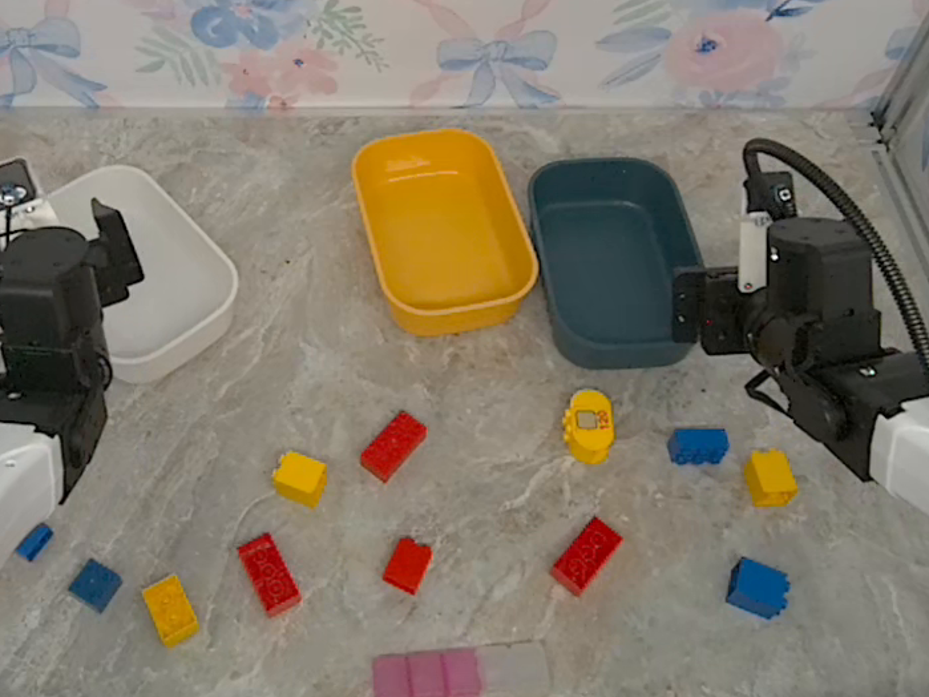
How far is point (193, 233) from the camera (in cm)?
103.8
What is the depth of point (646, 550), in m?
0.895
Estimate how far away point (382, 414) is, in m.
0.976
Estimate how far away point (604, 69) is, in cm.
122.3
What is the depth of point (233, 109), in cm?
126.4
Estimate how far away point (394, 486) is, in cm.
93.2
